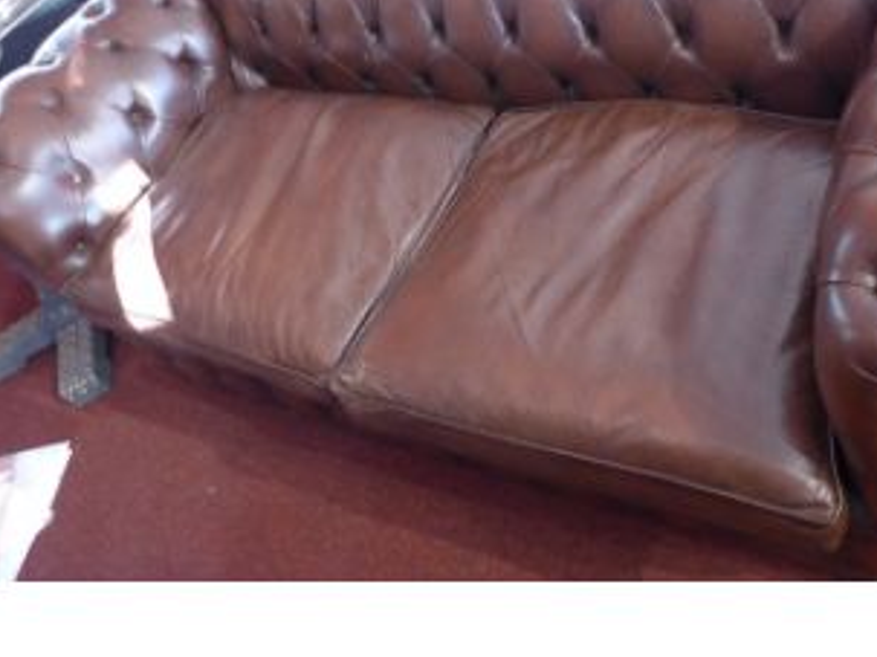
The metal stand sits 8.1 ft from the camera.
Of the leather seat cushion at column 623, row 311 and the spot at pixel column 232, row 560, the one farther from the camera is the spot at pixel column 232, row 560.
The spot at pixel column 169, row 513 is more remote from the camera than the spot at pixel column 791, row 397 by 2.5 ft.
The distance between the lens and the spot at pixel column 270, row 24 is 7.1 ft.
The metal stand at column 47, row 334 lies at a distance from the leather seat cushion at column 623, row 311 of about 5.9 ft.
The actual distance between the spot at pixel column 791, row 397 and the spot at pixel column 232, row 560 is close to 4.2 ft.
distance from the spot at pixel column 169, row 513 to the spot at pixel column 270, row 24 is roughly 3.7 ft
